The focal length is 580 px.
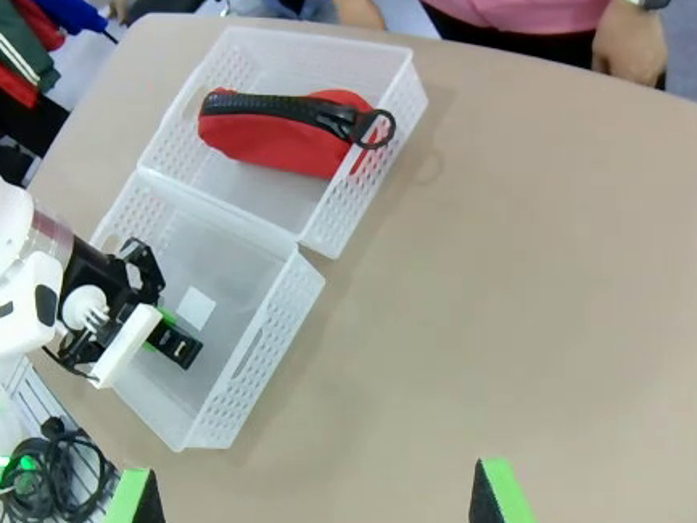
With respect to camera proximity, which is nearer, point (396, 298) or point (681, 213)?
point (681, 213)

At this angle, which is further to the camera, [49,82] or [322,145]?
[49,82]

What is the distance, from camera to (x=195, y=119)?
698 mm

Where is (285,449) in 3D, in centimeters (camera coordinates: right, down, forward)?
(-5.6, 17.1, 51.2)

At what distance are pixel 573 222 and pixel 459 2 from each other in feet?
1.13

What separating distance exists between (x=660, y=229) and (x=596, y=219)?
0.06 meters

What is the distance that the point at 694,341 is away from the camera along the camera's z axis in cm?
38.6

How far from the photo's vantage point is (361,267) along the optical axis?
550 millimetres

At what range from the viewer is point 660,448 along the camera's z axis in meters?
0.37

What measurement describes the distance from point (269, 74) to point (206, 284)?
286mm

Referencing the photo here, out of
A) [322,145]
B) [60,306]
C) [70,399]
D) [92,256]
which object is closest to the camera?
[60,306]

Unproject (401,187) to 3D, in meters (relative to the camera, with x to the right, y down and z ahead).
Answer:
(0.052, -0.072, 0.564)

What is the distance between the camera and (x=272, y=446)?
1.706 feet

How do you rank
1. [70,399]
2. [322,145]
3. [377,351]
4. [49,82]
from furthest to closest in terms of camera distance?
[49,82]
[70,399]
[322,145]
[377,351]

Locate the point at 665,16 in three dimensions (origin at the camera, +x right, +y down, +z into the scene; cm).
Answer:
(96.9, -75.9, 149.8)

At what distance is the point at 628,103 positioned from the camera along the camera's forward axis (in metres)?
0.48

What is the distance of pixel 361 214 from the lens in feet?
1.86

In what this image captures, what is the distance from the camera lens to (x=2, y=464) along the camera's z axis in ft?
2.74

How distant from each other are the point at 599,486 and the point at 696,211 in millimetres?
232

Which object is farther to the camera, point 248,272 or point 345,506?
point 248,272

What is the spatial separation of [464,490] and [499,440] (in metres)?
0.05

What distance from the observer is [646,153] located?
1.508ft

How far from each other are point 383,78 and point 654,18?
0.30m
